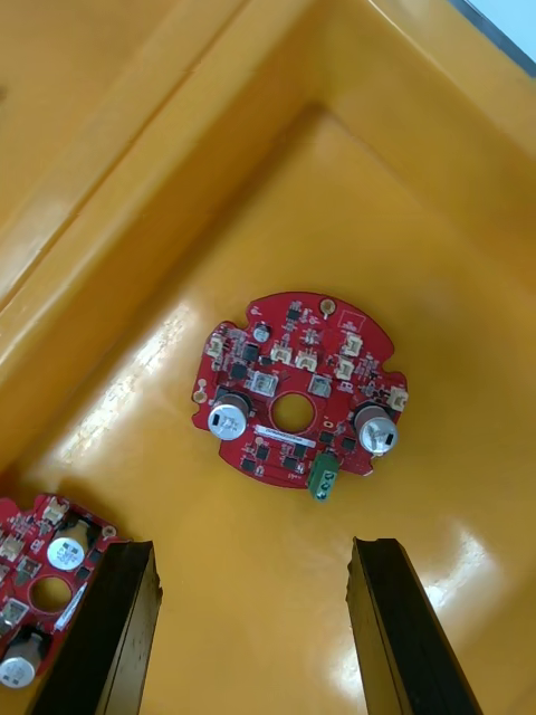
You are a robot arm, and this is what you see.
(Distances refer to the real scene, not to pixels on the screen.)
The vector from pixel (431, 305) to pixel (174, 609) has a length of 19.2 centimetres.
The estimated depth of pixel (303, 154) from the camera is 19.6 centimetres.
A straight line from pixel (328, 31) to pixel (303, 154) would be 5.5 centimetres long.
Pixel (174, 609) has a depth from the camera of 21.5 centimetres.
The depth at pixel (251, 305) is 18.8 centimetres.
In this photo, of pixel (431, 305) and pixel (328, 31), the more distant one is pixel (431, 305).
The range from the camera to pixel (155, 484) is 20.8 centimetres.
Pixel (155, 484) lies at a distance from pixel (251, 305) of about 9.7 centimetres.
